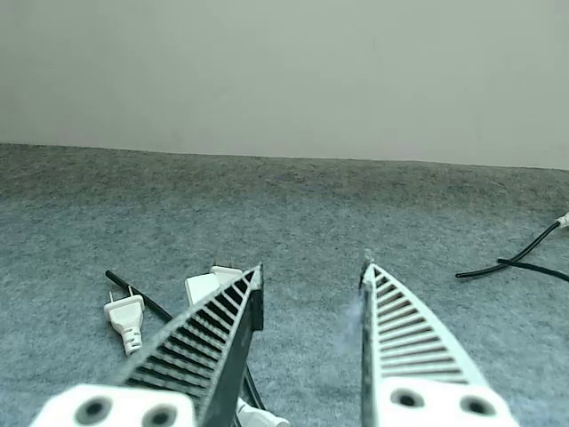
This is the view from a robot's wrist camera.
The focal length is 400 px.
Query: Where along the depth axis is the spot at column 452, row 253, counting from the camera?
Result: 13.3 inches.
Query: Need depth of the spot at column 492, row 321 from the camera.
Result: 11.0 inches.
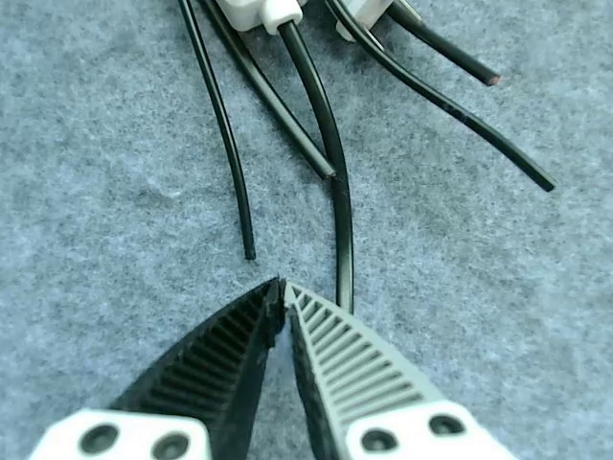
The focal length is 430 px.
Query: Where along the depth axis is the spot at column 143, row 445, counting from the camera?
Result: 2.6 inches.
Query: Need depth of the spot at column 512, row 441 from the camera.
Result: 5.4 inches.
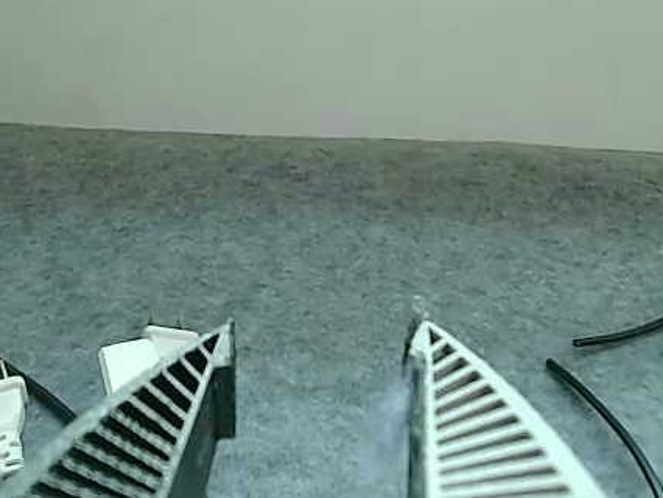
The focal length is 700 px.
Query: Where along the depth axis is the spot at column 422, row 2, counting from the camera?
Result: 16.7 inches.
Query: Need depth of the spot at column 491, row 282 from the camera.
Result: 14.0 inches.
